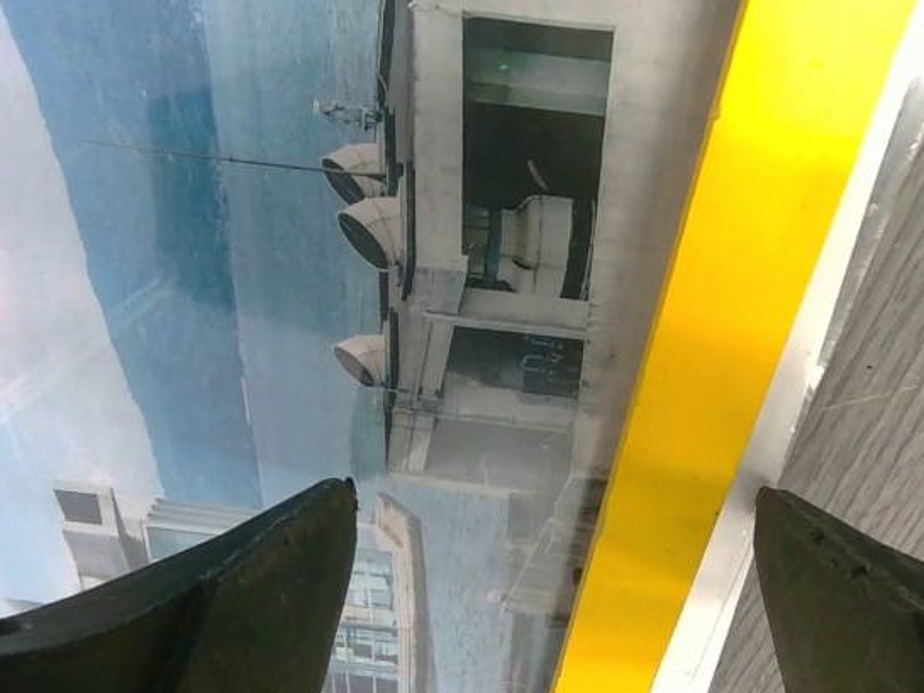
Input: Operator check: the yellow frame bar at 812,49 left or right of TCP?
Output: Right.
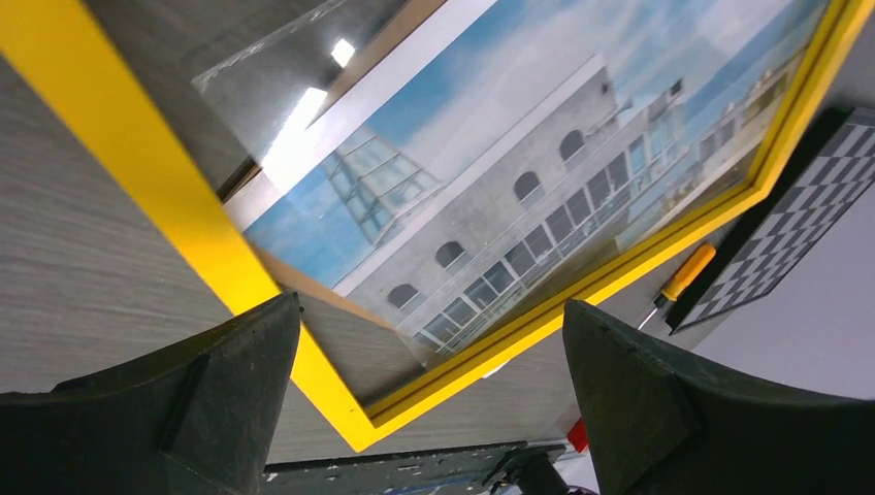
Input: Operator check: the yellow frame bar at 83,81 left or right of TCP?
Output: Left.
